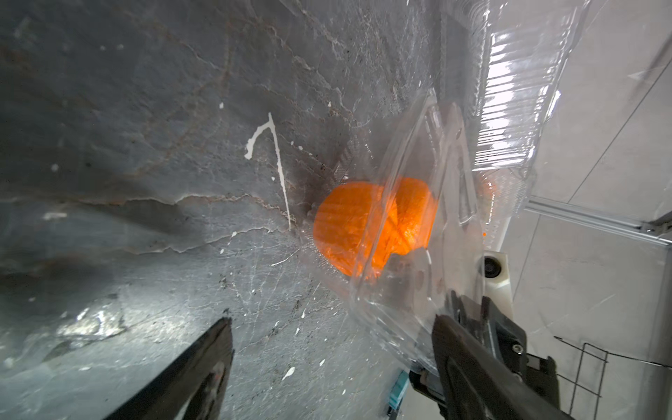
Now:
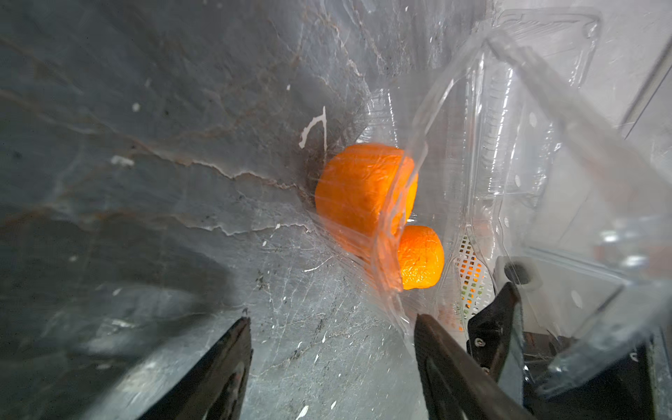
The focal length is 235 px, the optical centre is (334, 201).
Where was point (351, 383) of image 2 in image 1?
[340, 344]
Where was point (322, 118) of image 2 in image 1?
[269, 124]
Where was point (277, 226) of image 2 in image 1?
[233, 234]
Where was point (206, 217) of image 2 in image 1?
[154, 243]
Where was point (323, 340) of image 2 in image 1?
[303, 316]
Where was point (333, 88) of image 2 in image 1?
[278, 91]
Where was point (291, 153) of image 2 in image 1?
[237, 167]
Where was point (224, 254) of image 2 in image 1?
[180, 268]
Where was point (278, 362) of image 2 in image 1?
[256, 340]
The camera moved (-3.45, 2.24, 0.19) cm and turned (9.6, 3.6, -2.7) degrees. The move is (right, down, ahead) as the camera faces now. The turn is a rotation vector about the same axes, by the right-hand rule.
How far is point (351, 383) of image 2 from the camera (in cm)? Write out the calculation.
In image 1: (340, 344)
Lens distortion: small, but non-square pixels can throw off triangulation
Depth: about 23.2 cm
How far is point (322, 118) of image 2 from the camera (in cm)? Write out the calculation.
In image 1: (269, 124)
Lens distortion: small
With the camera's turn undone = (269, 124) rotated by (-9.6, -3.6, 2.7) degrees = (259, 161)
Disparity in x = 259 - 322 = -63 px
Pixels from centre = 259 - 334 = -75 px
Depth = (focal length * move right - pixels from centre * move ahead) / disparity = (235 * (-3.45) - (-75) * 0.19) / (-63) = (-810.75 - (-14.25)) / (-63) = -796.5 / (-63) = 12.6 cm
